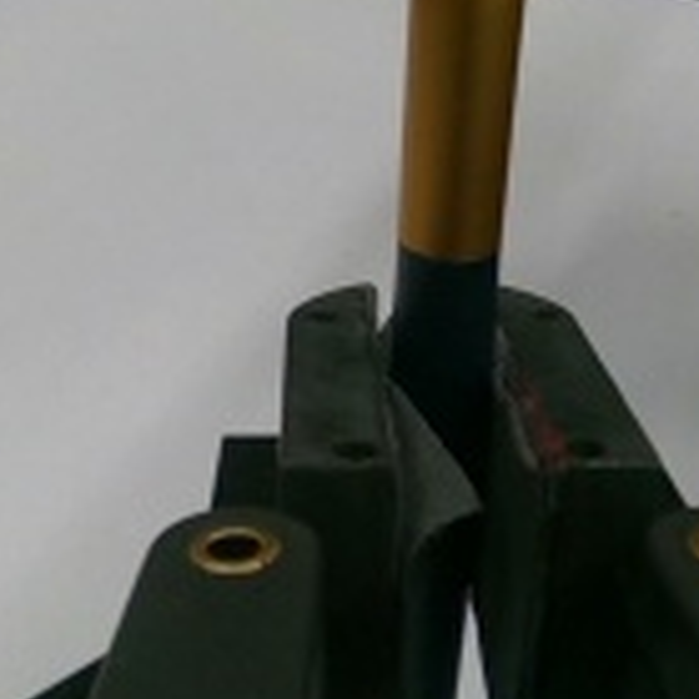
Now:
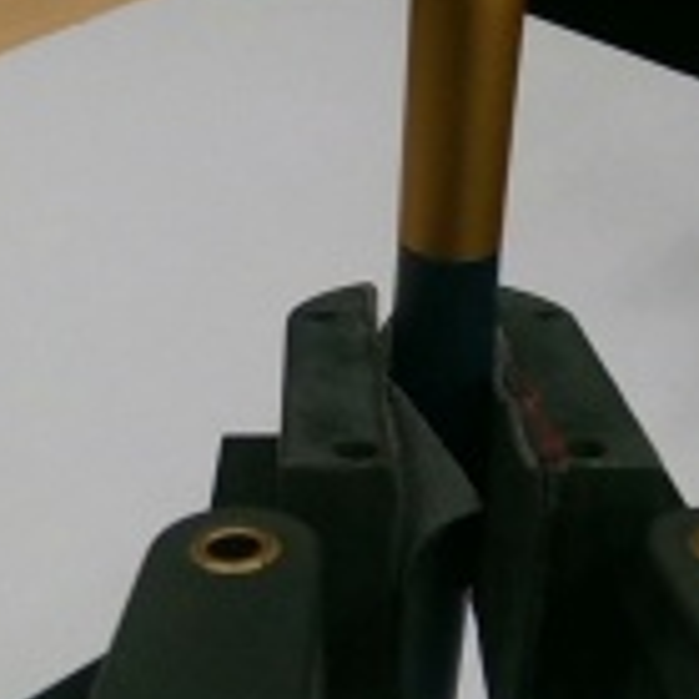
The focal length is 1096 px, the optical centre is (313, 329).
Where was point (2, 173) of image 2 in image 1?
out of view
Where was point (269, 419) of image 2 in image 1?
out of view
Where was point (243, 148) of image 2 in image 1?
out of view
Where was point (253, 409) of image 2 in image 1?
out of view
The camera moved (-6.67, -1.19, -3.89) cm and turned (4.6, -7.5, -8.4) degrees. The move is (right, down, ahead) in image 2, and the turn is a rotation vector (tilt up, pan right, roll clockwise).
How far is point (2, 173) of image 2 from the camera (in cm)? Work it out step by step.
Same point in image 1: out of view, so can't triangulate
Depth by eye ≈ 42.4 cm
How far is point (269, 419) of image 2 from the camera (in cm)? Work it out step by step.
Same point in image 1: out of view, so can't triangulate
Depth by eye ≈ 33.6 cm
